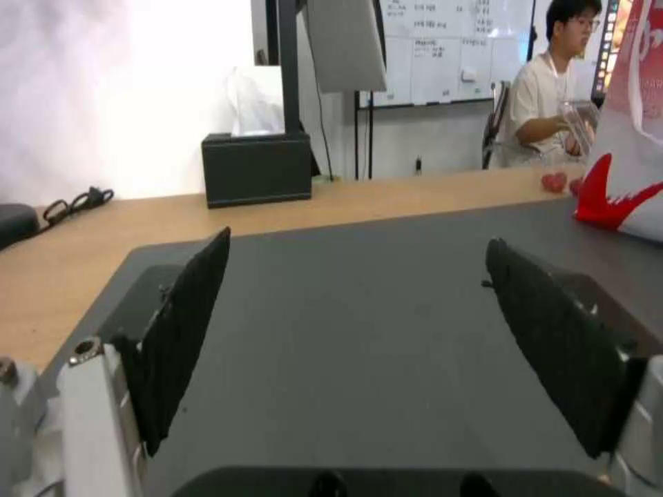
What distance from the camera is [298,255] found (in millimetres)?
440

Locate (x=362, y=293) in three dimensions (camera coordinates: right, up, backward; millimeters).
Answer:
(34, -37, -357)

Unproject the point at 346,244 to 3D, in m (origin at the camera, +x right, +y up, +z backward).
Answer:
(0.023, 0.004, -0.469)

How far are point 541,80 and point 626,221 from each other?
185.7 centimetres

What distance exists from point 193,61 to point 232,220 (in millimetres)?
287

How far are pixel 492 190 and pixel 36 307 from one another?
0.741 meters

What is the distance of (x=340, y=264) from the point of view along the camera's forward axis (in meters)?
0.415

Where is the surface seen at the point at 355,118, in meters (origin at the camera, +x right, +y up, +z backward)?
(0.209, 0.800, -2.765)

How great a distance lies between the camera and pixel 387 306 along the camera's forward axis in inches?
13.14

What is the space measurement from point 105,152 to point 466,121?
3284mm

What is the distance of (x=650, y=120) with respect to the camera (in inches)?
15.73

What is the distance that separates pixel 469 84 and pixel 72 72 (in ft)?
10.170

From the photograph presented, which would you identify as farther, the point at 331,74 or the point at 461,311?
the point at 331,74

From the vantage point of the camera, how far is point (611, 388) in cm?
7.6

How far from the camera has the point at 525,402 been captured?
0.232m

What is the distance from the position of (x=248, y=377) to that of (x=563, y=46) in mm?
2331

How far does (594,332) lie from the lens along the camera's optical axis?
0.080m

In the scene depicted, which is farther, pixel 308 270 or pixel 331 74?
pixel 331 74

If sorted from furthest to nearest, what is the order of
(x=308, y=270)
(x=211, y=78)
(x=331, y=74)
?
(x=331, y=74)
(x=211, y=78)
(x=308, y=270)

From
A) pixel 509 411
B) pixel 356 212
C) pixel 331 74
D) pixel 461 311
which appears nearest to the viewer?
pixel 509 411

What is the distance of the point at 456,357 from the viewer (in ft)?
0.890

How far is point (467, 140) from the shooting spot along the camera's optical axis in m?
3.356

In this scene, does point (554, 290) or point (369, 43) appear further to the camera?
point (369, 43)
